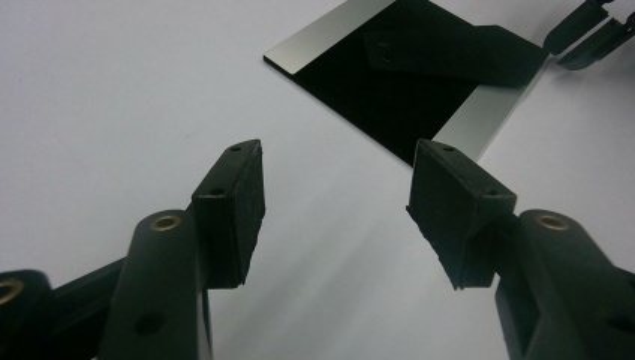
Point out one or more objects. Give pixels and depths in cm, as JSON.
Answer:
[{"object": "panel", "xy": [405, 90], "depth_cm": 23.4}]

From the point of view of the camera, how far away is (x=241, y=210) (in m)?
0.08

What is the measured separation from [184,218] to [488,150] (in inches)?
8.12

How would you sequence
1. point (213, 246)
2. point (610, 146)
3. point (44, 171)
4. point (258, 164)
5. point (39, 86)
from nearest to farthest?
1. point (213, 246)
2. point (258, 164)
3. point (44, 171)
4. point (39, 86)
5. point (610, 146)

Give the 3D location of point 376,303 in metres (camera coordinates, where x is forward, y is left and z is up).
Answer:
(0.162, -0.029, -0.062)

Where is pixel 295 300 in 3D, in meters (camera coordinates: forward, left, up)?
(0.158, 0.011, -0.059)

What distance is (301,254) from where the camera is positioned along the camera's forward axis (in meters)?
0.17

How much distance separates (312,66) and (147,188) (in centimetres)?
13.8

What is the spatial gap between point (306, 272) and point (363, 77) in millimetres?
146

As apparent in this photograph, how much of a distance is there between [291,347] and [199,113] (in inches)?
5.82

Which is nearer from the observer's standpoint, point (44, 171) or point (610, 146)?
point (44, 171)

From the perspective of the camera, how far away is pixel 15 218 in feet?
0.53

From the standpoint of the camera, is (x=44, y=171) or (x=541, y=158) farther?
(x=541, y=158)

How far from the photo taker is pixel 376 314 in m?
0.16

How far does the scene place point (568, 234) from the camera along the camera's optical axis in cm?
6.8

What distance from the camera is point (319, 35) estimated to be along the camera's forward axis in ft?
0.84

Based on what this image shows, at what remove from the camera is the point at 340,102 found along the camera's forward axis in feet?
0.73

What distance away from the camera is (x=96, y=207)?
170 mm
